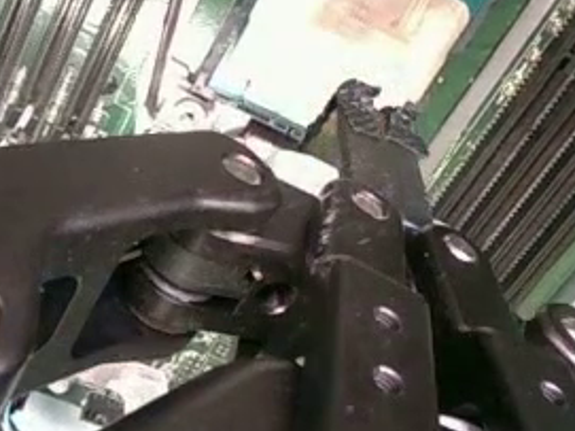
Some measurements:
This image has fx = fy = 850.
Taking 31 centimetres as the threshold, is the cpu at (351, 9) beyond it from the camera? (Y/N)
N
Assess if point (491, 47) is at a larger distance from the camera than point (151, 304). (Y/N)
Y
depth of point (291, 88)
Looking through the camera, point (291, 88) is about 19.3 centimetres away.
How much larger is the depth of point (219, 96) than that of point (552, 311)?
The camera's distance to point (219, 96) is greater than its distance to point (552, 311) by 7.1 centimetres.
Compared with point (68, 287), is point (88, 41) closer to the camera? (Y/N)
N
